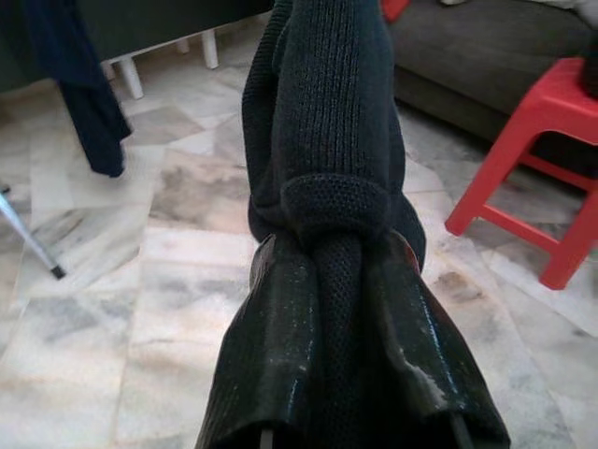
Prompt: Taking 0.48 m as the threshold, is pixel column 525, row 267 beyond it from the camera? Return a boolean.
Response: True

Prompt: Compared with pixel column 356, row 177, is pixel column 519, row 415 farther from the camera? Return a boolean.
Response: True

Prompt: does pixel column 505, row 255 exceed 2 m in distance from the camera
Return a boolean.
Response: False

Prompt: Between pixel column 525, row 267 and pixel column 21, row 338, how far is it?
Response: Pixel column 21, row 338 and pixel column 525, row 267 sit about 1.276 m from each other.

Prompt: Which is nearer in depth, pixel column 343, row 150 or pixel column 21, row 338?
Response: Looking at pixel column 343, row 150 and pixel column 21, row 338, what sits nearer the lens is pixel column 343, row 150.

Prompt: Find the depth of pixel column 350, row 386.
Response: Relative to the camera, pixel column 350, row 386 sits at a depth of 0.064 m.

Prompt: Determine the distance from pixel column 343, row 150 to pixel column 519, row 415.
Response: Pixel column 519, row 415 lies at a distance from pixel column 343, row 150 of about 0.916 m.

